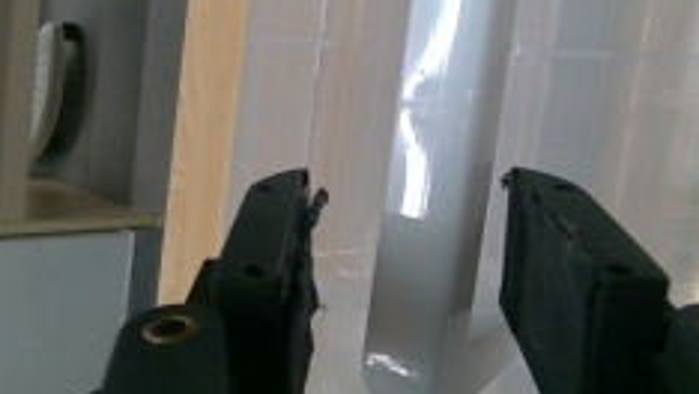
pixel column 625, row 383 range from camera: 3 in
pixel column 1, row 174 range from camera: 53 in
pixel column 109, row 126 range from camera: 70 in
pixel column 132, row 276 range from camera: 62 in
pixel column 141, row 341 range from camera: 3 in
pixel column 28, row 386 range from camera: 56 in
